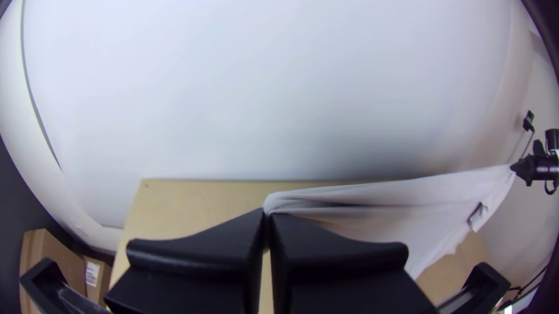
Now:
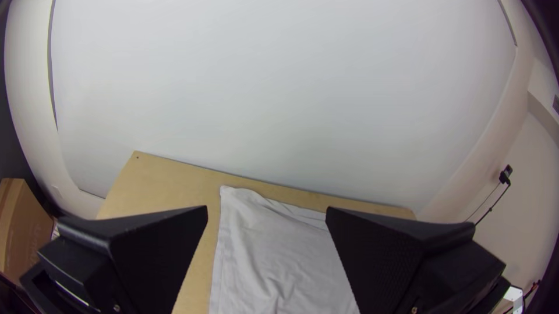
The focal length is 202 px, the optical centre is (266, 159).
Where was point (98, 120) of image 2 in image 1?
[97, 157]
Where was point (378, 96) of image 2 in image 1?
[393, 60]
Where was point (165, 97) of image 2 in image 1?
[156, 116]
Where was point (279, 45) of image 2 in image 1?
[267, 25]
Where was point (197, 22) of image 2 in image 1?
[167, 25]
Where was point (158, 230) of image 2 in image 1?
on the gripper
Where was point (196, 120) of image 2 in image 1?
[197, 131]
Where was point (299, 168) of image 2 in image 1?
[323, 157]
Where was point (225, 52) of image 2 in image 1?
[207, 48]
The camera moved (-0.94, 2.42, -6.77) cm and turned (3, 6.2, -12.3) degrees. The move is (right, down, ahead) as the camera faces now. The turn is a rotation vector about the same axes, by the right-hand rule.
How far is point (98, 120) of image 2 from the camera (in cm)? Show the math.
Match in image 1: (97, 157)
Lens distortion: too large to triangulate
Depth by eye ≈ 44.7 cm
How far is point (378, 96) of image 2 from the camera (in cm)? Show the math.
Match in image 1: (393, 60)
Lens distortion: too large to triangulate
Depth by eye ≈ 47.1 cm
